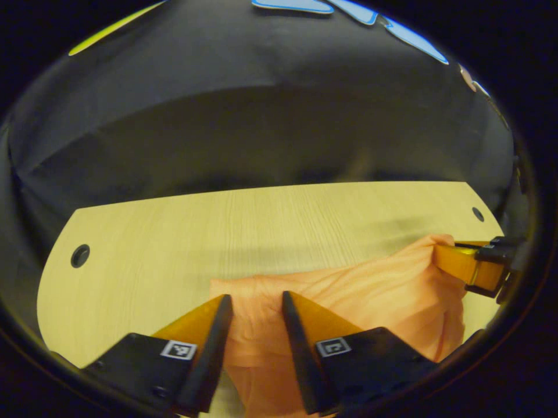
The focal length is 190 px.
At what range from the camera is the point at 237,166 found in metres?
0.348

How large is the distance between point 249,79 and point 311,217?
0.286m

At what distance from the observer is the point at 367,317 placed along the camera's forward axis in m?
0.128

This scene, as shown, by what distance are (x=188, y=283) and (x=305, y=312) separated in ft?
0.533

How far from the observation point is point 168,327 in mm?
69

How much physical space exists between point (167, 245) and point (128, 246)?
3.36 inches

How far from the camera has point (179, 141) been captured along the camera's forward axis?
293 mm

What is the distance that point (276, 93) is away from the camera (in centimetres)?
26.5

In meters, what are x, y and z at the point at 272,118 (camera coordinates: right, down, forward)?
(-0.007, -0.184, 0.297)

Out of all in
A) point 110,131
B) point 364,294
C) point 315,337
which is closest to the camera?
point 315,337

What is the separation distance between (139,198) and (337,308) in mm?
465

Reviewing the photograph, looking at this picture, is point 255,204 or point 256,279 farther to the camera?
point 255,204

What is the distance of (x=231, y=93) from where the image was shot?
253 millimetres

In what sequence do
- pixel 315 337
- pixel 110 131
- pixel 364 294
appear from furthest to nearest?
pixel 110 131
pixel 364 294
pixel 315 337

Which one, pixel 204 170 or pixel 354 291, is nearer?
pixel 354 291

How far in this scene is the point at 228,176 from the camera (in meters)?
0.360

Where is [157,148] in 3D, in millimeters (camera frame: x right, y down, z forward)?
(-235, -139, 291)

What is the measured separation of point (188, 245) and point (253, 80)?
0.326 m

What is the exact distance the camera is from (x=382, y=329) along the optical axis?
66 mm

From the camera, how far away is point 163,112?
9.76 inches

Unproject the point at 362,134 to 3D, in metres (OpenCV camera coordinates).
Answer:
(0.177, -0.172, 0.328)

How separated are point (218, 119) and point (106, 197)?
382 millimetres

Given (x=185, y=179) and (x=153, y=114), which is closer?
(x=153, y=114)
